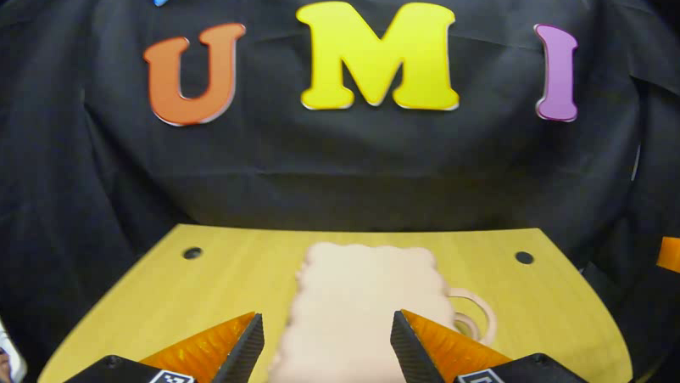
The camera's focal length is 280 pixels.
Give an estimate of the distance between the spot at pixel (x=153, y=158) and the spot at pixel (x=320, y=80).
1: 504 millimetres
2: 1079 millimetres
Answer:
1: 504 millimetres
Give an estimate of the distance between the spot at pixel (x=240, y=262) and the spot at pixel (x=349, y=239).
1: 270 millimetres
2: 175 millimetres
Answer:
1: 270 millimetres
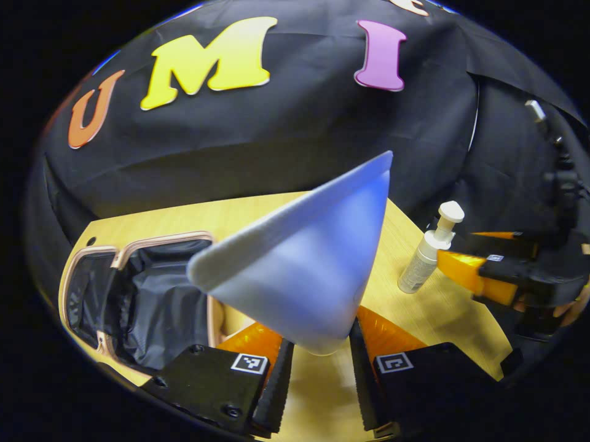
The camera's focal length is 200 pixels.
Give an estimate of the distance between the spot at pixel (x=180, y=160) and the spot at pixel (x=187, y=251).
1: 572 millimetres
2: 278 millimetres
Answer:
2: 278 millimetres
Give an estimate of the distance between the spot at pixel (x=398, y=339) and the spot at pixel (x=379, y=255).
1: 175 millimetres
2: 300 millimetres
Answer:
2: 300 millimetres
